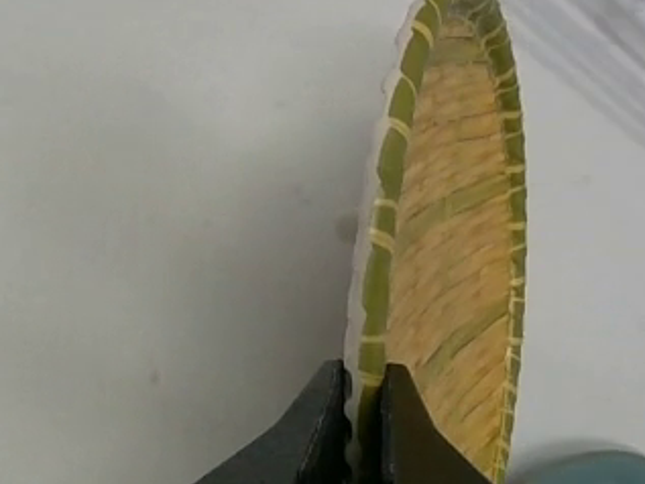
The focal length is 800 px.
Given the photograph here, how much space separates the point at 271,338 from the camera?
0.863ft

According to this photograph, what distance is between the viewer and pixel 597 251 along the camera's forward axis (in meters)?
0.339

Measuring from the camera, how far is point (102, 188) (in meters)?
0.244

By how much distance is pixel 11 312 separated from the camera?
0.228 meters

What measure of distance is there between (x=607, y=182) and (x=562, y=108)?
3.9cm

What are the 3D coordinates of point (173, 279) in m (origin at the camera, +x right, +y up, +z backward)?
(-0.045, -0.012, -0.251)

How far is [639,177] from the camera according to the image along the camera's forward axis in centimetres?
35.7

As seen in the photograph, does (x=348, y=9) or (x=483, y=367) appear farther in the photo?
(x=348, y=9)

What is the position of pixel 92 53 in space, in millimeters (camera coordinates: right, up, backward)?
(-68, 56, -247)

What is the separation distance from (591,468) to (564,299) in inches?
2.76

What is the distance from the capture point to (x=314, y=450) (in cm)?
10.1

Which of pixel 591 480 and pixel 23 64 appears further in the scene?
pixel 591 480

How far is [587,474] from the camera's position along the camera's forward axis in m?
0.301

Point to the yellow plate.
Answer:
(460, 243)

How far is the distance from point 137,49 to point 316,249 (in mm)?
85

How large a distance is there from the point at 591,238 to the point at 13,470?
0.789 ft

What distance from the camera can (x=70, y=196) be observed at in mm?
239

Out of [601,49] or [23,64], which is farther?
[601,49]
